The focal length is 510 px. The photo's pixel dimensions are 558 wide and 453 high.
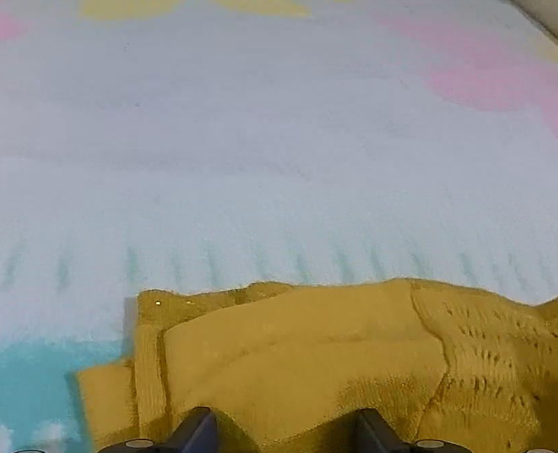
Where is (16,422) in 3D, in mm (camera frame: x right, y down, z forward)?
(-84, 59, 135)

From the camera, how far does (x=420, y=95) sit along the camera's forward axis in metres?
0.35

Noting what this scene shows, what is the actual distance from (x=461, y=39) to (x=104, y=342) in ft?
1.54

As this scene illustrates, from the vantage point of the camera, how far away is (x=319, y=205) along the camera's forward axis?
0.24m

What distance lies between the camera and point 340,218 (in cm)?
23.5

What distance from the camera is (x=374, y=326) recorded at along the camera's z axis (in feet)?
0.53

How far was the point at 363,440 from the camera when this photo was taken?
4.62 inches

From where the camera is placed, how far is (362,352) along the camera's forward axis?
0.15 metres

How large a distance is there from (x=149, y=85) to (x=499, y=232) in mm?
218

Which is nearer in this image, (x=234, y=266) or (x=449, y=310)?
(x=449, y=310)

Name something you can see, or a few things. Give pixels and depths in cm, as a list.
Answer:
- bed [221,156]: 25.0 cm

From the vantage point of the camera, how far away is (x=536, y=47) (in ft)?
1.78

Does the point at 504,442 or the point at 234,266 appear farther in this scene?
the point at 234,266

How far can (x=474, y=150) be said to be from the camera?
31.6cm

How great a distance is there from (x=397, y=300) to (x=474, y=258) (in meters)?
0.09

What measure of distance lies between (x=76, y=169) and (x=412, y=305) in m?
0.16

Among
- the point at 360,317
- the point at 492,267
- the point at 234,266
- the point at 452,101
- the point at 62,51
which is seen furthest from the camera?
the point at 452,101

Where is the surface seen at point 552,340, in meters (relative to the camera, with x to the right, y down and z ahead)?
(0.107, 0.041, 0.170)
